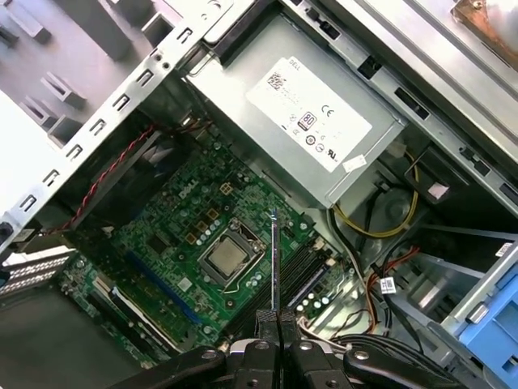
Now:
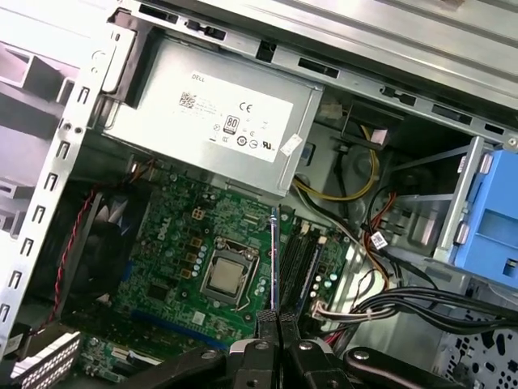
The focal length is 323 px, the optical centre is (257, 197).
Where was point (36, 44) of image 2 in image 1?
out of view
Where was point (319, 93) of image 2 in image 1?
[400, 127]
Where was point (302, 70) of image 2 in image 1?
[396, 99]
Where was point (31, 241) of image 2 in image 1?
[81, 149]
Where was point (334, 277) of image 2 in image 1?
[326, 301]
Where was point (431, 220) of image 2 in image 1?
[437, 287]
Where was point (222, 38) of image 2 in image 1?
[334, 37]
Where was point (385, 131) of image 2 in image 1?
[446, 188]
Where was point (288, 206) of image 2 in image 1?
[310, 217]
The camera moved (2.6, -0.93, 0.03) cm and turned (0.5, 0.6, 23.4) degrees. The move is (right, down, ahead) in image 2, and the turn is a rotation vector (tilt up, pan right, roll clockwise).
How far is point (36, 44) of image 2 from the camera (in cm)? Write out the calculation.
Same point in image 1: out of view, so can't triangulate
Estimated depth ~ 38.0 cm
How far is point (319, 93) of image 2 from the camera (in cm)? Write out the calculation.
Same point in image 1: (400, 127)
Lens distortion: small
With the camera's turn undone = (400, 127) rotated by (-0.5, -0.6, -23.4) degrees = (357, 80)
Disparity in x = 357 - 319 = 38 px
Pixels from centre = 357 - 257 = 100 px
Depth = (focal length * move right - pixels from centre * move ahead) / disparity = (323 * 2.6 - 100 * 0.03) / 38 = (839.8 - 3) / 38 = 836.8 / 38 = 22.0 cm
